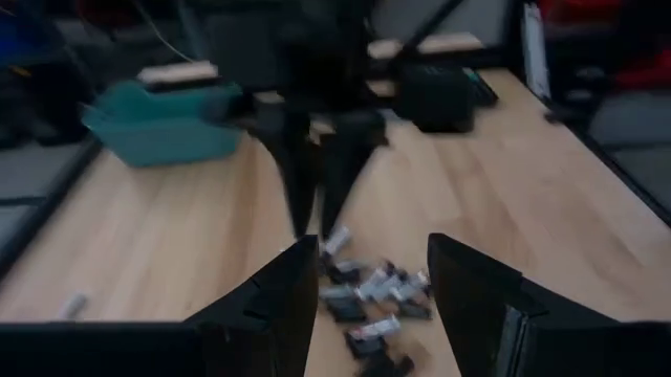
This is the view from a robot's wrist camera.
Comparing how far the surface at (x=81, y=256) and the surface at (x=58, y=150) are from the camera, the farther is the surface at (x=58, y=150).
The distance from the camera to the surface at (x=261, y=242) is 38.2 centimetres.
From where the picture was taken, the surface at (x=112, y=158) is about 52.8 centimetres away.
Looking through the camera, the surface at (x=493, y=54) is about 64.6 centimetres away.
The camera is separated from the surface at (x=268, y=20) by 15.1 centimetres.
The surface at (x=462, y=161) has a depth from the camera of 45.3 centimetres.
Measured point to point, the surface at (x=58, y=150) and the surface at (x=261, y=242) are 242.0 centimetres apart.
